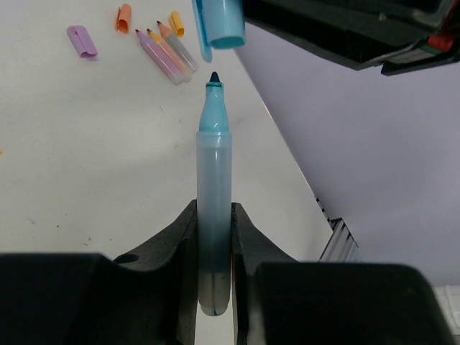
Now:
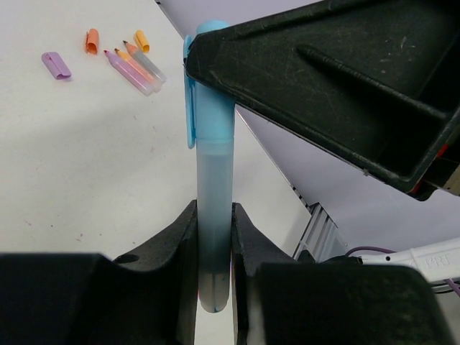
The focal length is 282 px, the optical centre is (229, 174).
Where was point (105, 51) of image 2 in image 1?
[136, 30]
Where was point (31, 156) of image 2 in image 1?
[43, 143]
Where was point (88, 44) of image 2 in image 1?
[119, 20]
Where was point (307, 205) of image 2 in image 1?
[329, 220]
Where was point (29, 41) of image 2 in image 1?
[56, 11]
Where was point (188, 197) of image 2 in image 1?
hidden
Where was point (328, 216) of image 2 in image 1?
[349, 234]
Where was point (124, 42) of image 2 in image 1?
[158, 22]
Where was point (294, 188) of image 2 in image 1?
[317, 200]
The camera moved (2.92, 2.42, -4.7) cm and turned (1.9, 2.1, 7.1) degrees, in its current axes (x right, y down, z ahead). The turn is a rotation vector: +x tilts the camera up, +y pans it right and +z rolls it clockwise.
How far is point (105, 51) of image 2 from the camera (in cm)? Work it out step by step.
Match in image 1: (136, 30)
Lens distortion: small
Without the rotation = (136, 30) rotated by (-1.9, -2.1, -7.1) degrees = (109, 53)
Shift in x = 109 − 105 = 4 px, too small to triangulate
Estimated depth ≈ 49.7 cm
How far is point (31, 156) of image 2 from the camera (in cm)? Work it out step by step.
Match in image 1: (43, 143)
Lens distortion: small
Without the rotation = (43, 143) rotated by (-1.9, -2.1, -7.1) degrees = (26, 176)
Shift in y = 176 − 156 = 20 px
Pixels from centre = 176 − 174 = 2 px
Depth = (focal length × move down − pixels from centre × move ahead) / shift = (282 × 2.42 − 2 × (-4.7)) / 20 = (682.44 − (-9.4)) / 20 = 691.84 / 20 = 34.6 cm
